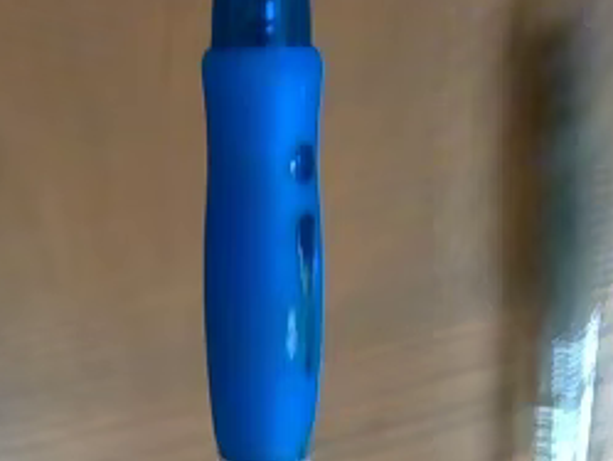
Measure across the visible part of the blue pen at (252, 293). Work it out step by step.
Physical size ≈ 1.1 cm
Opposite edges: (205, 293), (321, 293)
Size in pixels = 321 − 205 = 116 px
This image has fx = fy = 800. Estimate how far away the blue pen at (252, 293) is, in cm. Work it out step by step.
Distance from the camera = focal length × physical size / size in pixels = 800 × 1.1 / 116 = 7.6 cm
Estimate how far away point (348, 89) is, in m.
0.143
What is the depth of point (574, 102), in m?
0.148
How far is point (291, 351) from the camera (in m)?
0.078
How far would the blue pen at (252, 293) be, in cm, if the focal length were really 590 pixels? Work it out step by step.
Distance from the camera = focal length × physical size / size in pixels = 590 × 1.1 / 116 = 5.6 cm
